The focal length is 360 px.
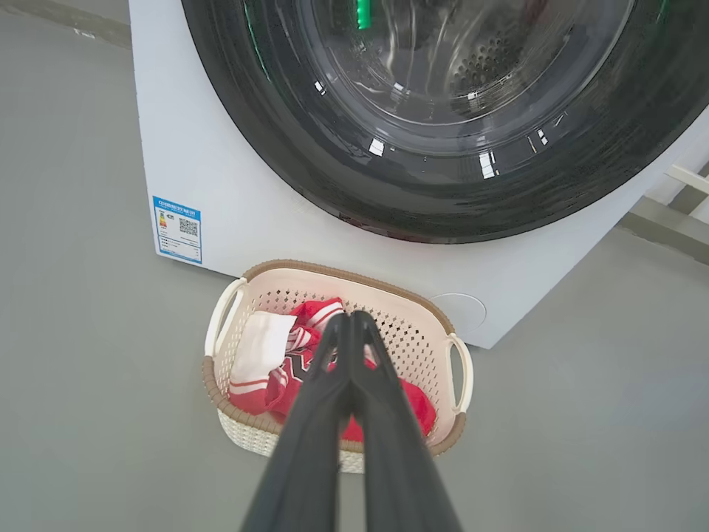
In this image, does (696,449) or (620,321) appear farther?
(620,321)

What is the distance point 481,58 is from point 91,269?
0.56 metres

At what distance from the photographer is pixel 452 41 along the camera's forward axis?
0.32 m

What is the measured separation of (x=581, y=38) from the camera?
0.982 feet

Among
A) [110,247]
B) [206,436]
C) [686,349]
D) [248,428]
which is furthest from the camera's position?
[686,349]

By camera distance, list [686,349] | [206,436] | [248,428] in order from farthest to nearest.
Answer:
[686,349] → [206,436] → [248,428]

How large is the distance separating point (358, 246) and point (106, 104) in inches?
26.18

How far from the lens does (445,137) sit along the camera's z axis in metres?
0.38

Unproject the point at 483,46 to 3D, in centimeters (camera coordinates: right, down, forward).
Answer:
(12.1, -20.6, 32.3)

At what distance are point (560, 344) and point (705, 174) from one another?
943 millimetres

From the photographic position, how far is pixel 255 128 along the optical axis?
357mm

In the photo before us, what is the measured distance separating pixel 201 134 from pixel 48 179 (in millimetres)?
391

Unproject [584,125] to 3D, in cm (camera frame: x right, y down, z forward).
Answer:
(21.8, -13.3, 32.6)

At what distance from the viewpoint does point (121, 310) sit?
48.2 cm

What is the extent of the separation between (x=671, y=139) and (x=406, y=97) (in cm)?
24.6

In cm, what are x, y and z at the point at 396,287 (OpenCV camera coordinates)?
(5.7, 2.8, 47.6)

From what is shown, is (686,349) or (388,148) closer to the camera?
(388,148)

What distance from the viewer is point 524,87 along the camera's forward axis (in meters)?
0.34

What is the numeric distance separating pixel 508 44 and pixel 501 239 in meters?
0.22

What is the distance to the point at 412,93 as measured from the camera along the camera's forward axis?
361 mm

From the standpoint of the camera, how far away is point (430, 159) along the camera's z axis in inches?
15.29

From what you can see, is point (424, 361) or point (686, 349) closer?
point (424, 361)

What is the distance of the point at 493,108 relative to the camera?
35.8cm
